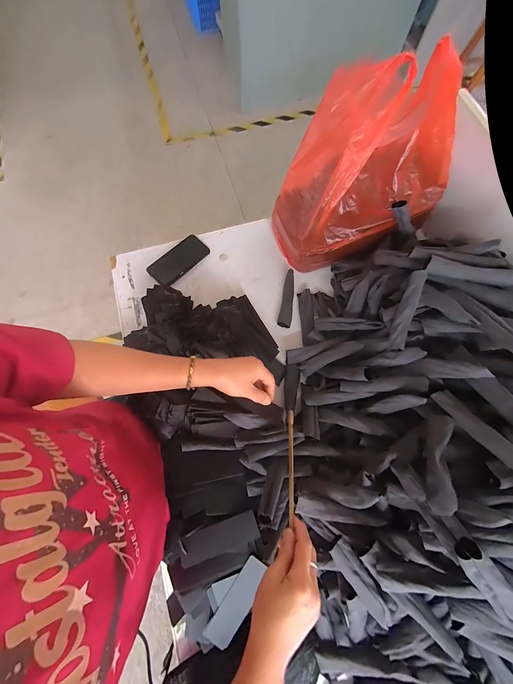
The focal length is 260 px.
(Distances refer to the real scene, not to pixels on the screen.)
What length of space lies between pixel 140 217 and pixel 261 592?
205.9 centimetres

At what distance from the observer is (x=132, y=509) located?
315mm

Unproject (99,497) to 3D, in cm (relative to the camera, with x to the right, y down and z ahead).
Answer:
(-16.3, 16.1, 26.7)

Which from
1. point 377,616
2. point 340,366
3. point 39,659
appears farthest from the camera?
point 340,366

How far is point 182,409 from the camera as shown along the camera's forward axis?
1.759 feet

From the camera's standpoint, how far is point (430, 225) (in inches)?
28.09

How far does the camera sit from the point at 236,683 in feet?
0.909

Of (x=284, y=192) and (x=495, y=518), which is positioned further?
(x=284, y=192)

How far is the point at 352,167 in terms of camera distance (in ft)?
1.537

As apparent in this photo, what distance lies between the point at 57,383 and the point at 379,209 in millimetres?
677

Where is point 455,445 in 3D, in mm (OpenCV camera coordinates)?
(313, 163, 407)

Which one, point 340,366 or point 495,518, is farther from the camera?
point 340,366

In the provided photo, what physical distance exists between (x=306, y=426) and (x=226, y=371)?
0.725 ft

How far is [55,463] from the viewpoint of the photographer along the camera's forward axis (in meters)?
0.233

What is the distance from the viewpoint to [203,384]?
40.1 centimetres

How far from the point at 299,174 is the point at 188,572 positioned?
0.832 meters

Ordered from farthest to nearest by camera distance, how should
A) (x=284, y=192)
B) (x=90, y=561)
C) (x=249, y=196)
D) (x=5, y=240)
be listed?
(x=249, y=196), (x=5, y=240), (x=284, y=192), (x=90, y=561)

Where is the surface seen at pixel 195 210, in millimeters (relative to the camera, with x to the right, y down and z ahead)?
(-444, -949, 1873)

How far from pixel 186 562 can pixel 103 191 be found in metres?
2.094

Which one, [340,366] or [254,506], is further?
[340,366]

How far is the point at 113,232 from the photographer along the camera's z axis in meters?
1.695

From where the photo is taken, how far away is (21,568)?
0.176 metres

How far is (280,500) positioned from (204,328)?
1.208 ft
